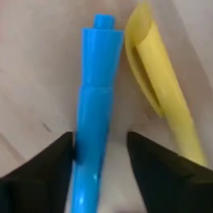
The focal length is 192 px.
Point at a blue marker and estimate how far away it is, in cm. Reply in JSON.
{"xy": [95, 88], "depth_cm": 8.7}
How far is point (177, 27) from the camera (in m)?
0.089
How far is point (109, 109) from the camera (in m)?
0.093
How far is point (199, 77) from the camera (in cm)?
9.7
